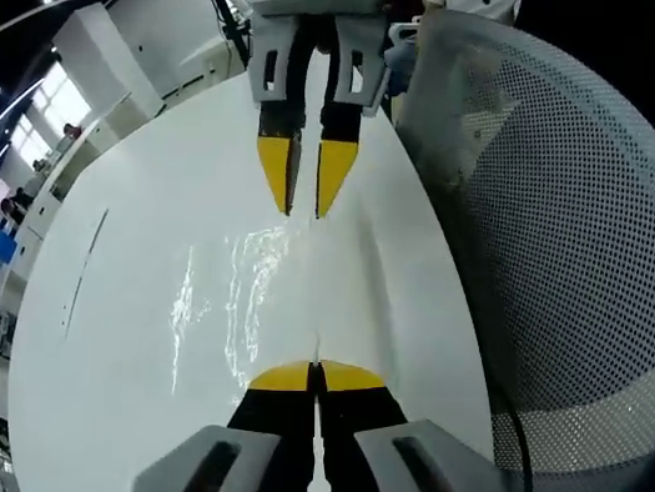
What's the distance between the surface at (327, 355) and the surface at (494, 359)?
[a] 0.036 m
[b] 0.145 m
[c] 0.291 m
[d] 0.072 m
[b]
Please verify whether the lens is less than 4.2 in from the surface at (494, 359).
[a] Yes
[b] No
[b]
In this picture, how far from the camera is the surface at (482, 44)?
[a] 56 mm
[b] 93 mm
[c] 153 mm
[c]
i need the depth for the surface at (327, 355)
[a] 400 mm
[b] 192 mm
[b]
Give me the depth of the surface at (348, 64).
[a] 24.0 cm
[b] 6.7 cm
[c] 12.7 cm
[c]
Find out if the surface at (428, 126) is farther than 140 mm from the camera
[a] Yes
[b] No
[a]
